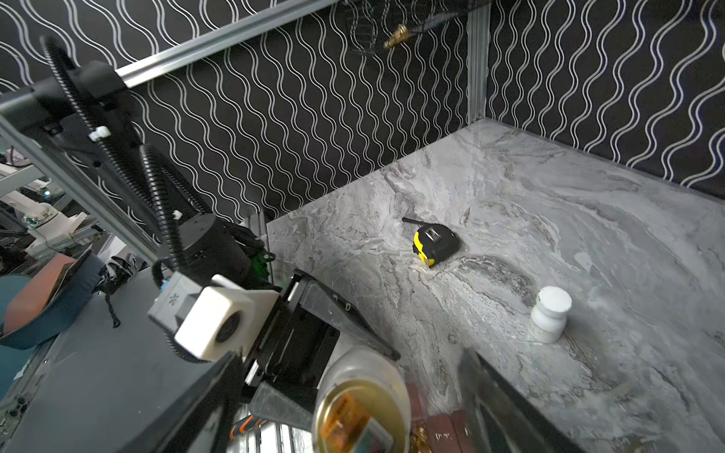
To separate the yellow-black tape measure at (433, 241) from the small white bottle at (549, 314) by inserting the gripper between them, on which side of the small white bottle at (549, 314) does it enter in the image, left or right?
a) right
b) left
b)
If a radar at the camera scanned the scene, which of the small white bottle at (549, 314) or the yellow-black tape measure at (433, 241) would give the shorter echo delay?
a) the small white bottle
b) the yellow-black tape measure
a)
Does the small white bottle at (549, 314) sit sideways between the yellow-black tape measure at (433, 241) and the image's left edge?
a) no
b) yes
a)
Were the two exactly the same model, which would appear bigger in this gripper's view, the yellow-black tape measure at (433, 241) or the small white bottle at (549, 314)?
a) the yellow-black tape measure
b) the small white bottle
b)
